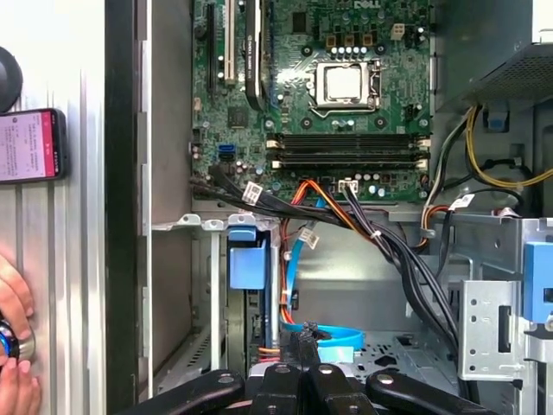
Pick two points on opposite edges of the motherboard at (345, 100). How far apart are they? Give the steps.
Real size ≈ 24.2 cm
Opposite edges: (193, 100), (429, 100)
Apparent size = 429 - 193 = 236 px
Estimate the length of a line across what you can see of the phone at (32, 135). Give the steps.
Real size ≈ 8.0 cm
Opposite edges: (32, 109), (34, 181)
Apparent size = √((34 - 32)² + (181 - 109)²) = 72 px
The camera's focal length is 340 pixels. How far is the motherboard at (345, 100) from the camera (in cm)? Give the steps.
Distance from the camera = focal length × real size / apparent size = 340 × 24.2 / 236 = 34.9 cm
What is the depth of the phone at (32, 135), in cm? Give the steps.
Distance from the camera = focal length × real size / apparent size = 340 × 8.0 / 72 = 37.8 cm
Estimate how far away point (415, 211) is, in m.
0.35
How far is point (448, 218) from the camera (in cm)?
28.3
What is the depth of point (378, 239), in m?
0.29
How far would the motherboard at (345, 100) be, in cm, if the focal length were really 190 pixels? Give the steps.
Distance from the camera = focal length × real size / apparent size = 190 × 24.2 / 236 = 19.5 cm
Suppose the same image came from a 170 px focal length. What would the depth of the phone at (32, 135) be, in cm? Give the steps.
Distance from the camera = focal length × real size / apparent size = 170 × 8.0 / 72 = 18.9 cm
